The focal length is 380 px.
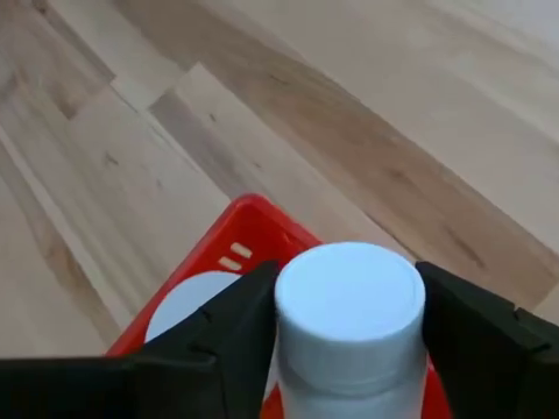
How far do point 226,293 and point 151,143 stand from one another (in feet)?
0.581

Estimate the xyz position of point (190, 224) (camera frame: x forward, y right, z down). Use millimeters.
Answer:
(212, -48, 8)

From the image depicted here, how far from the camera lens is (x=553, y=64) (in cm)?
17.6

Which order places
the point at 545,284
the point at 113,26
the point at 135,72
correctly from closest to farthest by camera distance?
the point at 545,284 < the point at 135,72 < the point at 113,26

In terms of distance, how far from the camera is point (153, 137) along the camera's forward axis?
0.783 ft

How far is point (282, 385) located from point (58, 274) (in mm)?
187

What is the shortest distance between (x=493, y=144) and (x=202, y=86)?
0.559ft

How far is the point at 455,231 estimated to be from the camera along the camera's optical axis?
0.168 metres

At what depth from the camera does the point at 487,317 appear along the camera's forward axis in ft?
0.223

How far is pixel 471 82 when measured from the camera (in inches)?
7.36

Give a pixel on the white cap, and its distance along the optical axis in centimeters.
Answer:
[351, 297], 8.4 centimeters

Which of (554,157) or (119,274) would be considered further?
(119,274)

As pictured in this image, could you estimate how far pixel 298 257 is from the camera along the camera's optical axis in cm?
9.7

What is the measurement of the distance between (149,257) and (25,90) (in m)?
0.174

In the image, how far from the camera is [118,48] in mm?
272

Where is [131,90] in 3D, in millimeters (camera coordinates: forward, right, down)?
(256, -96, -78)

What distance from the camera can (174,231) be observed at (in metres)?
0.214

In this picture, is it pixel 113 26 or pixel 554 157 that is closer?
pixel 554 157
